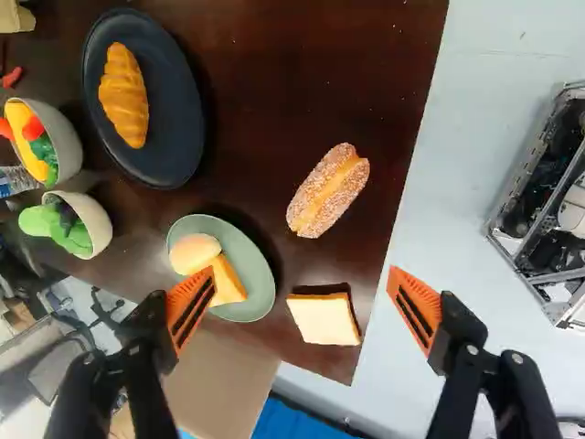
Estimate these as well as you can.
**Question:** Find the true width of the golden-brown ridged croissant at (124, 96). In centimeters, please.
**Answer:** approx. 6.5cm

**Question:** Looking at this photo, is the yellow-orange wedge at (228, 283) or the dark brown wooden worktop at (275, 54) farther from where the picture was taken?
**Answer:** the yellow-orange wedge

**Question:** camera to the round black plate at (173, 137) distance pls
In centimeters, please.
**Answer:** approx. 34.8cm

